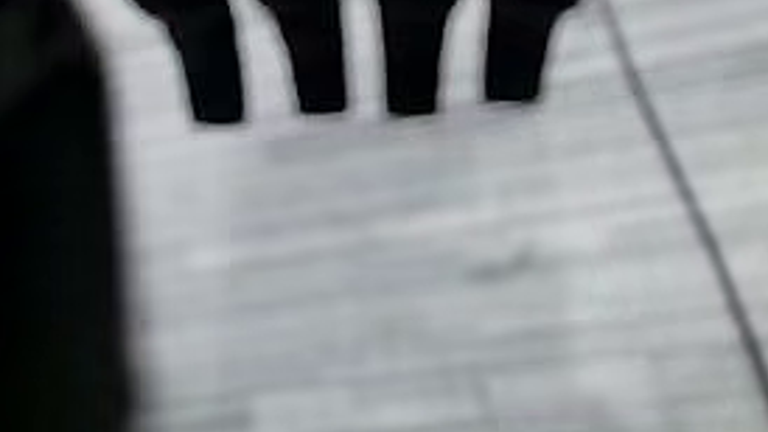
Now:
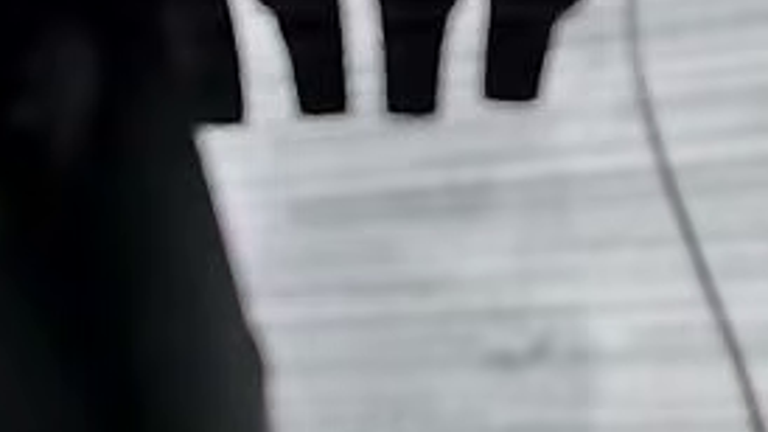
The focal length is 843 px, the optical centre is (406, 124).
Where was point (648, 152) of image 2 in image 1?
[616, 56]
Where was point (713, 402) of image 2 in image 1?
[692, 292]
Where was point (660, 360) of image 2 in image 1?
[639, 256]
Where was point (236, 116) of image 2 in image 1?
on the gripper
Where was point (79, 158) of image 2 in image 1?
on the gripper
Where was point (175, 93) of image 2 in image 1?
on the gripper
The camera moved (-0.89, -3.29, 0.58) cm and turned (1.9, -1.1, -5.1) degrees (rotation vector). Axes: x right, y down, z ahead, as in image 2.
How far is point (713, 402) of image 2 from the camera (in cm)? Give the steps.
In image 1: (692, 292)
Lens distortion: small
With the camera's turn undone = (692, 292) rotated by (-1.9, 1.1, 5.1) degrees = (695, 348)
Shift in y = 348 - 402 = -54 px
Pixels from centre = 348 - 124 = 224 px
Depth = (focal length · move down - pixels from centre · move ahead) / shift = (843 · (-3.29) - 224 · 0.58) / (-54) = (-2773.47 - 129.92) / (-54) = -2903.39 / (-54) = 53.8 cm
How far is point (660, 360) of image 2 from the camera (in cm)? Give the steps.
In image 1: (639, 256)
Lens distortion: small
With the camera's turn undone = (639, 256) rotated by (-1.9, 1.1, 5.1) degrees = (644, 307)
Shift in y = 307 - 360 = -53 px
Pixels from centre = 307 - 124 = 183 px
Depth = (focal length · move down - pixels from centre · move ahead) / shift = (843 · (-3.29) - 183 · 0.58) / (-53) = (-2773.47 - 106.14) / (-53) = -2879.61 / (-53) = 54.3 cm
